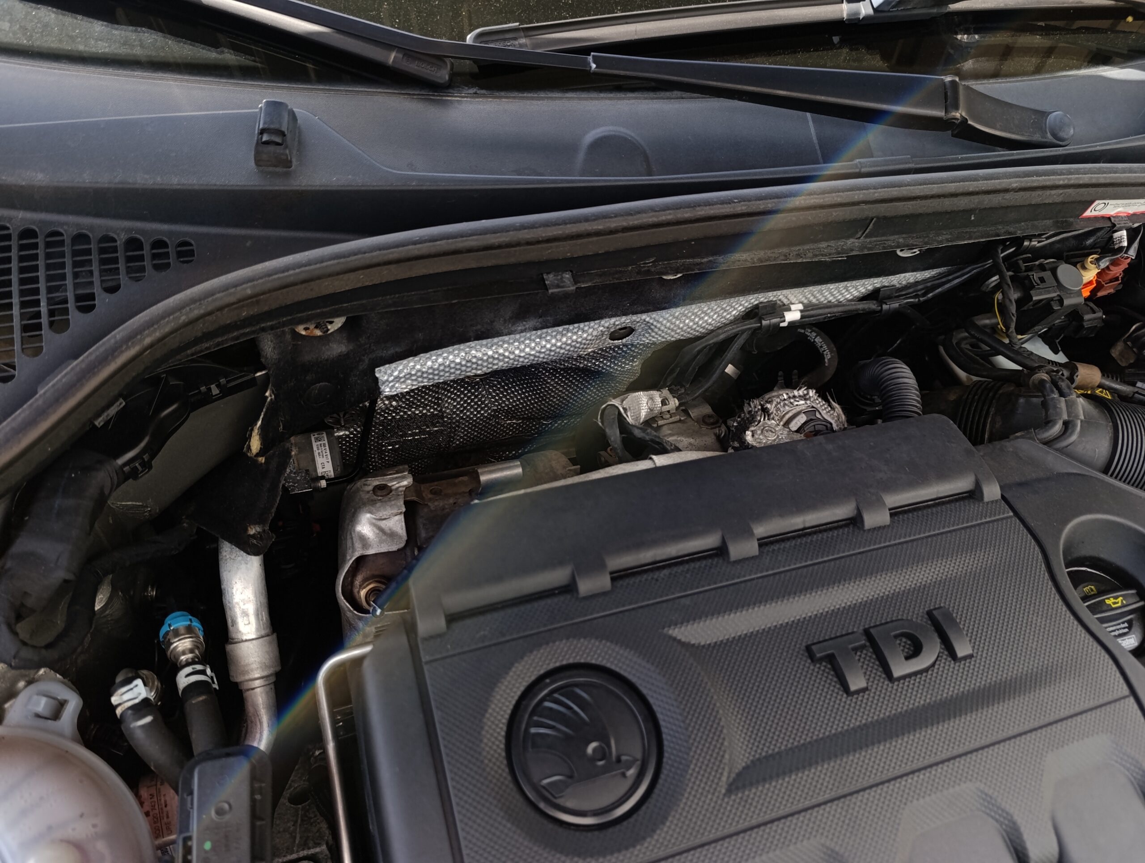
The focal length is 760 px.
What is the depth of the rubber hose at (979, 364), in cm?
66.0
